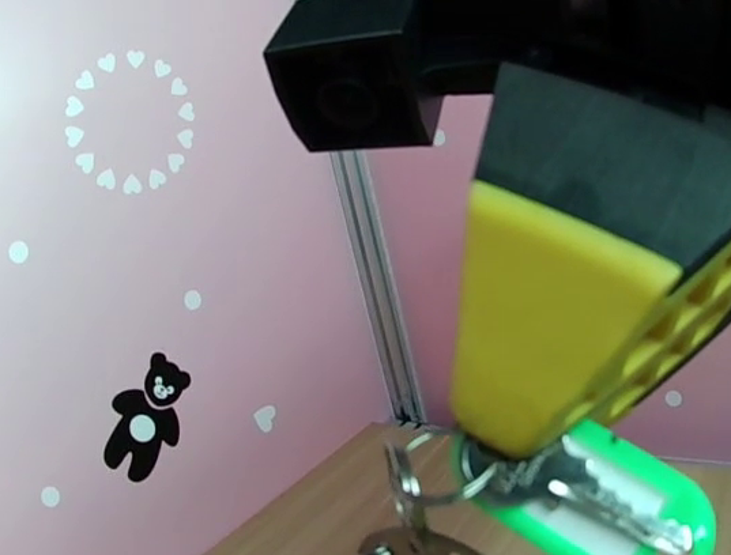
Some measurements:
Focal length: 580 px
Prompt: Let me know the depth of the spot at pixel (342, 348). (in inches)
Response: 33.2 inches.

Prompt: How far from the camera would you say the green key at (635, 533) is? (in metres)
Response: 0.076 metres.

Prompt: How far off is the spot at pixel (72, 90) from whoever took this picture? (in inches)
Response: 21.5 inches.

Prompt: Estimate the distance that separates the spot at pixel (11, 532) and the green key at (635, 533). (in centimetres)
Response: 61.1 centimetres.

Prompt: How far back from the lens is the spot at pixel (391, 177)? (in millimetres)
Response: 816 millimetres.

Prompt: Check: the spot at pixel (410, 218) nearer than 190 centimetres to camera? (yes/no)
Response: Yes.

